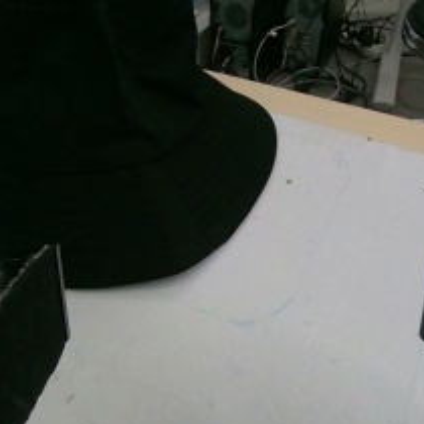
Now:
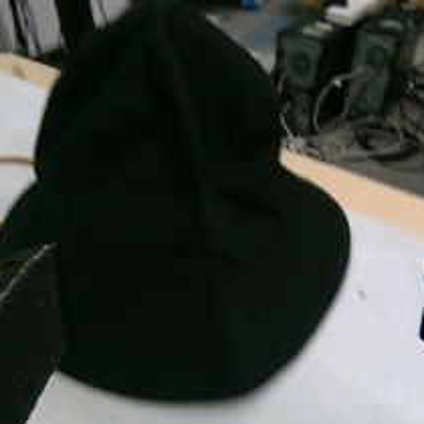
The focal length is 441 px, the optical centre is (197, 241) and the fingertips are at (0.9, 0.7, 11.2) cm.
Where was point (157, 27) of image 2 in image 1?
out of view
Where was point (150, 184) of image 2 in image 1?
[68, 72]
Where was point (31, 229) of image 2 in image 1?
out of view
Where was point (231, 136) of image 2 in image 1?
[145, 24]
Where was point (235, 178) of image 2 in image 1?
[153, 66]
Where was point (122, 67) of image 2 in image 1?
out of view
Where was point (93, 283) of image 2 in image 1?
[24, 184]
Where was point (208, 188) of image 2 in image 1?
[126, 74]
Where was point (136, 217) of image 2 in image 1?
[57, 106]
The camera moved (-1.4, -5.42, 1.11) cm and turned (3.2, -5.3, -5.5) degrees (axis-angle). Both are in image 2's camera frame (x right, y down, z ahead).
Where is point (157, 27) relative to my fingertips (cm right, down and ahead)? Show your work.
Same point in image 1: out of view, so can't triangulate
Estimated depth ≈ 21.8 cm
Right of the camera = (x - centre x) · depth / focal length = (157 - 197) · 21.8 / 441 = -2.0 cm
Down from the camera = (y - centre y) · depth / focal length = (27 - 241) · 21.8 / 441 = -10.6 cm
From the fingertips = (right, down, depth) - fingertips = (-2.0, -10.6, 21.8) - (0.9, 0.7, 11.2) = (-2.9, -11.3, 10.6) cm
Between the fingers? no
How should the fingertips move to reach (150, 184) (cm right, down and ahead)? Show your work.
Same point in image 1: (68, 72)
Lens distortion: small
Without the rotation = (68, 72) rotated by (-3.2, 5.3, 5.5) degrees = (128, 94)
Parallax in y = 94 - 184 = -90 px
Pixels from centre = 94 - 241 = -147 px
Depth = (focal length · move down - pixels from centre · move ahead) / parallax = (441 · (-5.42) - (-147) · 1.11) / (-90) = (-2390.22 - (-163.17)) / (-90) = -2227.05 / (-90) = 24.7 cm
Right of the camera = (x - centre x) · depth / focal length = (150 - 197) · 24.7 / 441 = -2.6 cm
Down from the camera = (y - centre y) · depth / focal length = (184 - 241) · 24.7 / 441 = -3.2 cm
From the fingertips = (right, down, depth) - fingertips = (-2.6, -3.2, 24.7) - (0.9, 0.7, 11.2) = (-3.5, -3.9, 13.5) cm
Between the fingers? no
